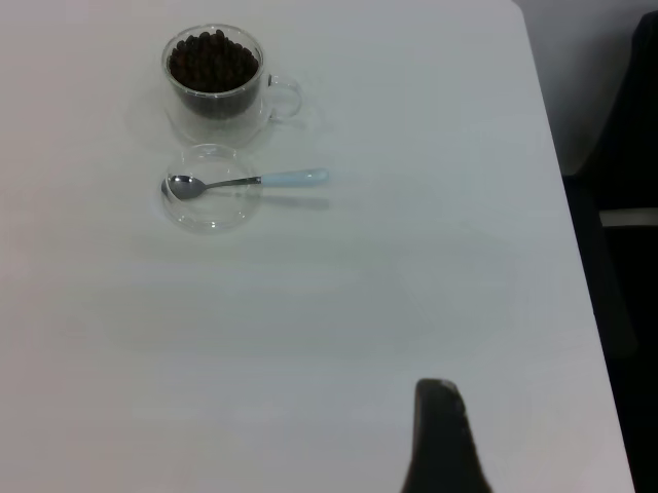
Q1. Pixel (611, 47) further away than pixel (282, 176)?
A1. yes

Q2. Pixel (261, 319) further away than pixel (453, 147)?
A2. no

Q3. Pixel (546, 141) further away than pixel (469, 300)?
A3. yes

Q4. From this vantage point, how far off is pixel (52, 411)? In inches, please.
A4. About 17.8 inches.

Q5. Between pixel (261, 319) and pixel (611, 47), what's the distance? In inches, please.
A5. It's about 26.2 inches.

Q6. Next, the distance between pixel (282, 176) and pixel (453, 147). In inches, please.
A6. Just about 6.6 inches.

